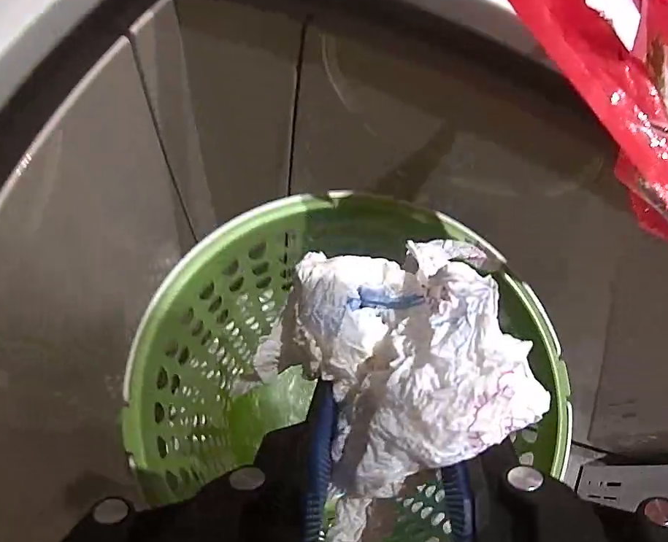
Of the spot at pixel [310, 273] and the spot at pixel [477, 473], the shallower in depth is the spot at pixel [477, 473].
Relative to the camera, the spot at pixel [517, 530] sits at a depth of 6 centimeters.
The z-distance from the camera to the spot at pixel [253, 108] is 28 centimeters.
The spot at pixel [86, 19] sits 15 centimeters from the camera.
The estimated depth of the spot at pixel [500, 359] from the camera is 9 centimeters.
